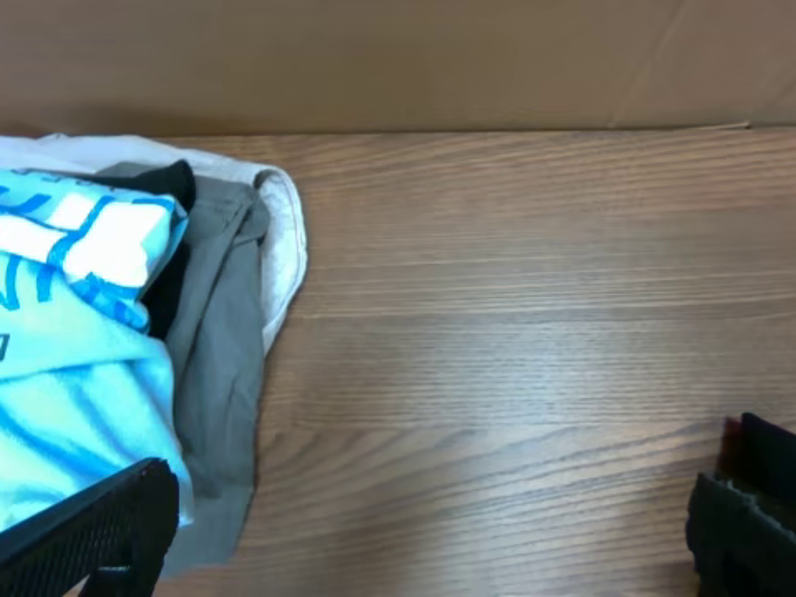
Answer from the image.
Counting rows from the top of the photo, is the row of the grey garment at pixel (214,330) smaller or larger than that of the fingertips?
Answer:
The row number is smaller for the grey garment at pixel (214,330).
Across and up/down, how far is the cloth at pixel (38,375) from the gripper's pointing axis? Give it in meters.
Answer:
The gripper should go 0.178 meters to the left and 0.064 meters down.
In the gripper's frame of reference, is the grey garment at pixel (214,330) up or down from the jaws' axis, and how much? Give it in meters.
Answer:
You'd move 0.096 meters down.
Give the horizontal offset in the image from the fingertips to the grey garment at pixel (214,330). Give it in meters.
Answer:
About 0.141 meters to the left, I think.
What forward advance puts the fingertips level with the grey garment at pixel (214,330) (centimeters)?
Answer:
Roughly 22.9 centimeters.
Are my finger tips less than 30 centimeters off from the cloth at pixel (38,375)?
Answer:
yep
